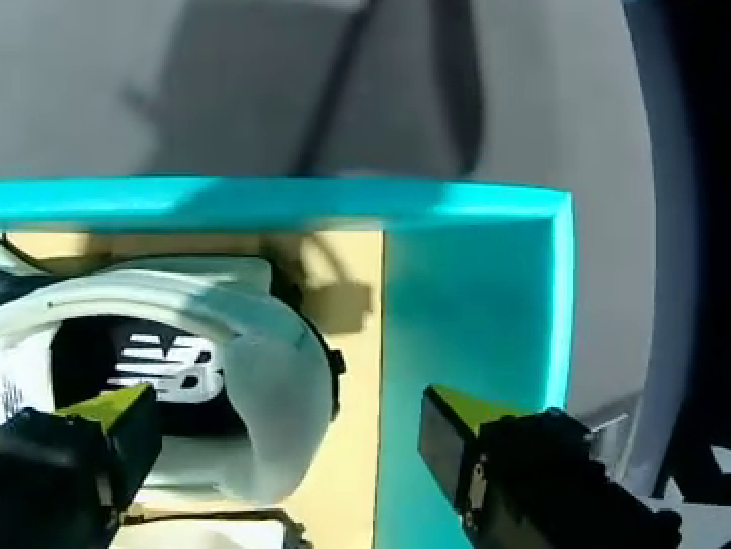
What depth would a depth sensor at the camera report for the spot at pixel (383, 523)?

Around 24 centimeters.

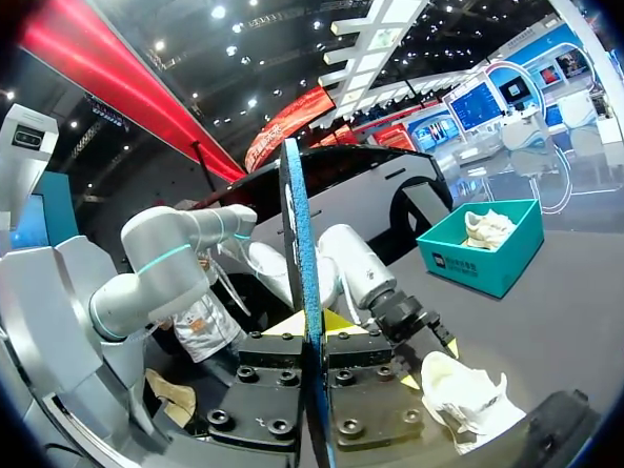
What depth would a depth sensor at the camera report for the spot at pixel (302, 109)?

Around 618 centimeters.

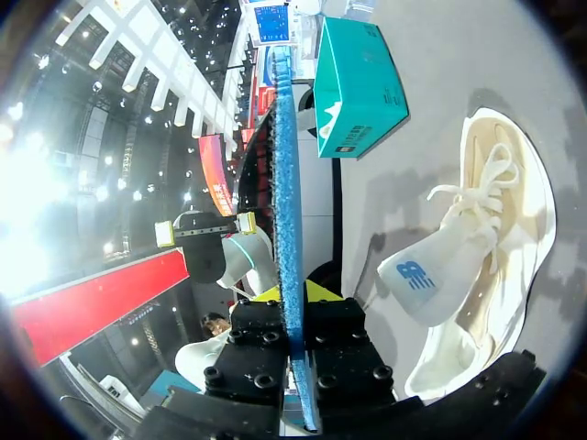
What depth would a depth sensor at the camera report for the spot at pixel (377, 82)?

Around 29 centimeters.

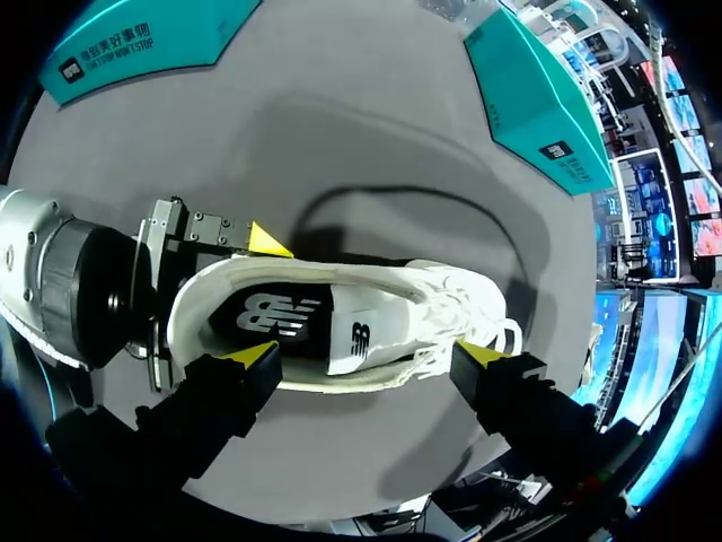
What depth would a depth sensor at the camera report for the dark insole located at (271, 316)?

Around 16 centimeters.

